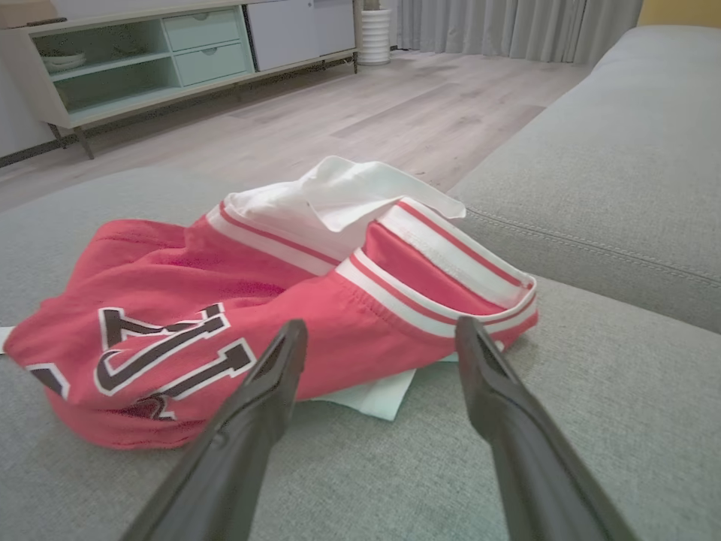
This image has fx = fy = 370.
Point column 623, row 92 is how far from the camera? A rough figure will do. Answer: approximately 70 cm
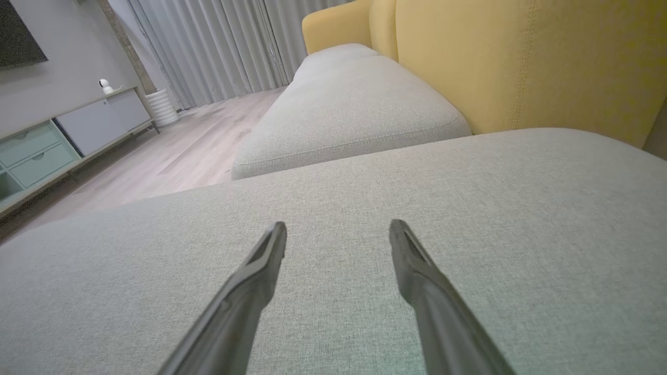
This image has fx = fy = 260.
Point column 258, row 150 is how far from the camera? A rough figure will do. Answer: approximately 59 cm
